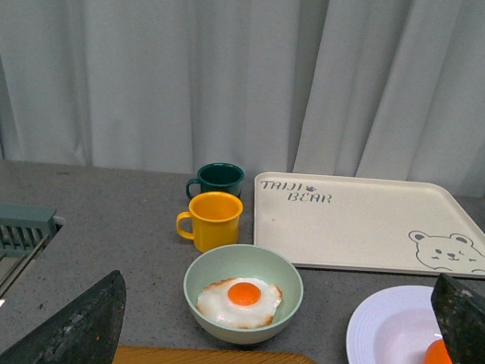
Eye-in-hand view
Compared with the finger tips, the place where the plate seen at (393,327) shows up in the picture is lower.
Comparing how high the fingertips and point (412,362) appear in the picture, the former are higher.
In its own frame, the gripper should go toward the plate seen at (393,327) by 6.4 inches right and 9.9 inches down.
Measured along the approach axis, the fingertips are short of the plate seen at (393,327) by 8.7 inches.
